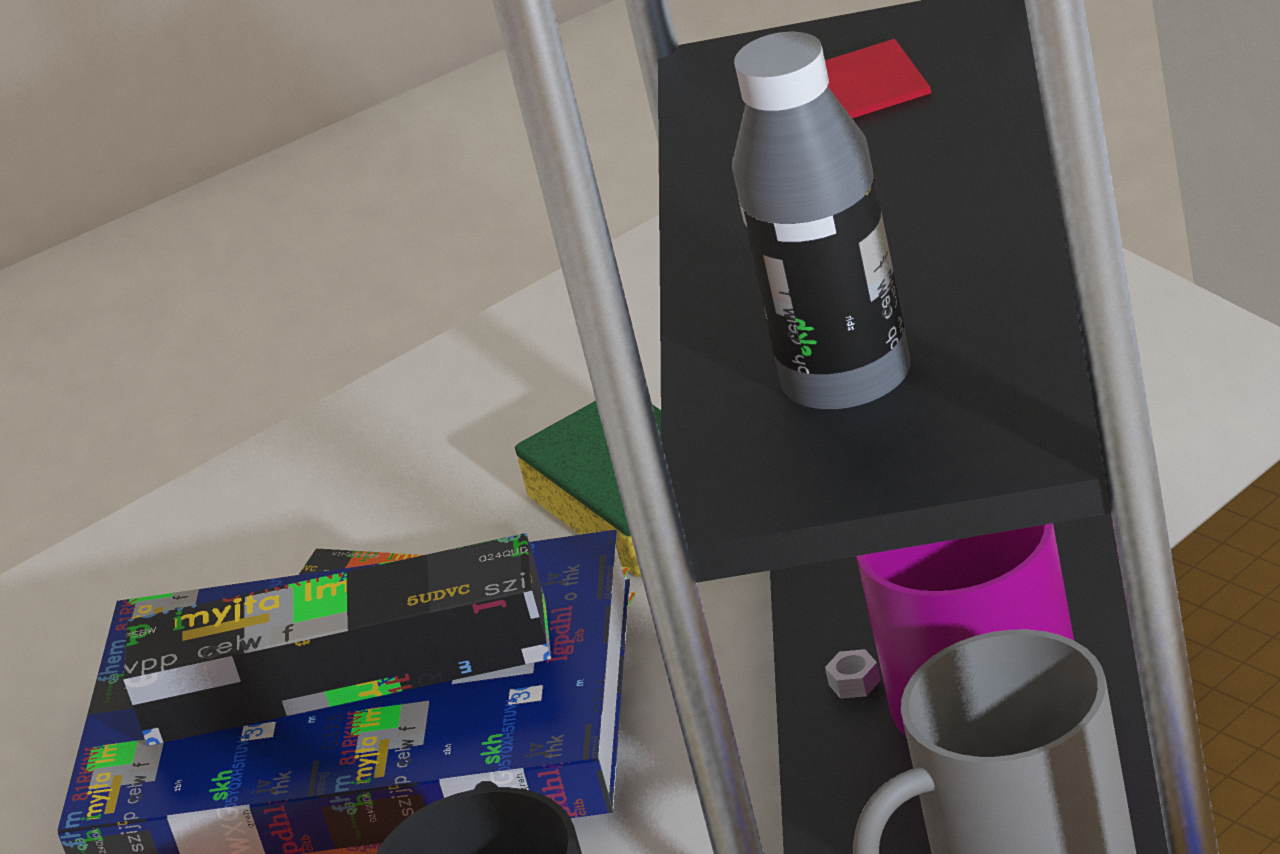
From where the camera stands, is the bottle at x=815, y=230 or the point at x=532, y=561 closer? The bottle at x=815, y=230.
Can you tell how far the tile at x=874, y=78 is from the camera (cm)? Approx. 149 cm.
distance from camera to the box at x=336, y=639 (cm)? Approx. 158 cm.
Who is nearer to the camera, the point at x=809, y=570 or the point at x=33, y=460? The point at x=809, y=570.
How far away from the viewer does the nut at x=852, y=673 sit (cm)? Approx. 159 cm.
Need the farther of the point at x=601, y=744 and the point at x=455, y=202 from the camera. The point at x=455, y=202.
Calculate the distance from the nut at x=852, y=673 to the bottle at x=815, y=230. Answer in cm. Approx. 36 cm.
